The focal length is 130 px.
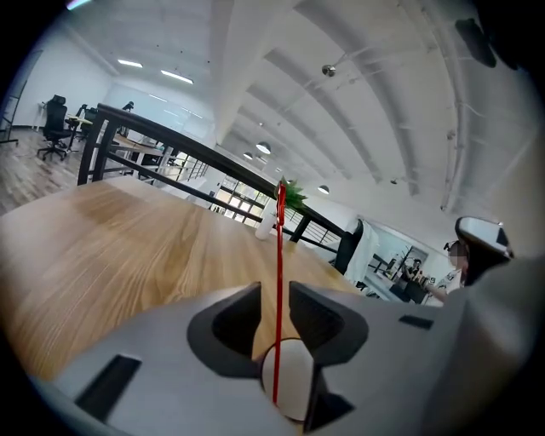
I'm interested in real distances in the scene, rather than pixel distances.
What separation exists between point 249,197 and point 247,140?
3.500 m

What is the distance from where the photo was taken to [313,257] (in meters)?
0.795

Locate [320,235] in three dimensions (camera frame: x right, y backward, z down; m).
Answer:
(2.405, -6.166, 0.788)

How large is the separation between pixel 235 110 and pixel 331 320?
5.924 meters

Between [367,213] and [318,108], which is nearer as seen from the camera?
[318,108]

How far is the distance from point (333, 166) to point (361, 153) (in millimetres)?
1829

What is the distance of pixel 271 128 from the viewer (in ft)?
15.597

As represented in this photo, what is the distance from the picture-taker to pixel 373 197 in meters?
4.453

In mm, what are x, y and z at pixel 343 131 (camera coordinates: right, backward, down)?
(1984, -2907, -2462)

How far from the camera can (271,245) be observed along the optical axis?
0.610m

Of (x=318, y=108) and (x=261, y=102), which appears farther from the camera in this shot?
(x=261, y=102)

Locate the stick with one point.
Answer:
(280, 272)

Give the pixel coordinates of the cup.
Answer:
(291,385)

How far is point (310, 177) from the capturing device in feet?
24.521

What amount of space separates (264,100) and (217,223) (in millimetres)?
4557

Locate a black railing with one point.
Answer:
[160,131]

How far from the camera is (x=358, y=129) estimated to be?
2657 millimetres

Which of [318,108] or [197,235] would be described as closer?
[197,235]

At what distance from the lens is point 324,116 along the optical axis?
2.877m

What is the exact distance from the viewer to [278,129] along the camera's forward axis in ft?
15.261
